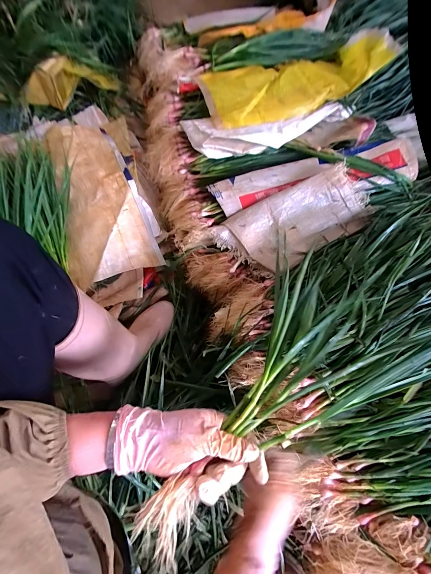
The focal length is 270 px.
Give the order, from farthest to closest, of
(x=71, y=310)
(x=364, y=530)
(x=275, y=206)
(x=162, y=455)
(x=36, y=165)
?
(x=36, y=165) > (x=275, y=206) > (x=364, y=530) > (x=71, y=310) > (x=162, y=455)

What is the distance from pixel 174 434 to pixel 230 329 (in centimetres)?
27.9

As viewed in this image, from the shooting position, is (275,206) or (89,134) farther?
(89,134)

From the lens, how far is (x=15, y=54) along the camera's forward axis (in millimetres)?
1006

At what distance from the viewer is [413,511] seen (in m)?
0.43

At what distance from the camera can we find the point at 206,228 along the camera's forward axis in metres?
0.63

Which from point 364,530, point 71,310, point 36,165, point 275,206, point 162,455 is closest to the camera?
point 162,455

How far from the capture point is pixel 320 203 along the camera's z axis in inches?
24.97

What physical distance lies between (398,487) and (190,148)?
34.61 inches

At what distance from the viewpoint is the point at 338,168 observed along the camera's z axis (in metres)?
0.62

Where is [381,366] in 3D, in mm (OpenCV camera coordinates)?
(271, 129, 449)

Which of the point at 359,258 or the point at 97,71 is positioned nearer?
the point at 359,258

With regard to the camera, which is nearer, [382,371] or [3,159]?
[382,371]

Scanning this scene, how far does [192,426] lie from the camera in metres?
0.30

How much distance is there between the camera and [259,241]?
62.2cm

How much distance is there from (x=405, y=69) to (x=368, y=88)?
0.11 metres

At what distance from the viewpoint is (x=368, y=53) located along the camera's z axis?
732 millimetres

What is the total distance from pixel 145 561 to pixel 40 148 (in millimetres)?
1068

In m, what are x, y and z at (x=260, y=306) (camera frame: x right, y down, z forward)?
(0.086, 0.037, 0.527)

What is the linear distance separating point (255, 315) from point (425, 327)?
11.16 inches

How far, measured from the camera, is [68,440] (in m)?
0.29

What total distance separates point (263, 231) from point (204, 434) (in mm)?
453

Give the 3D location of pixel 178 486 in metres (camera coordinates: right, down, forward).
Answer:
(-0.040, 0.215, 0.296)
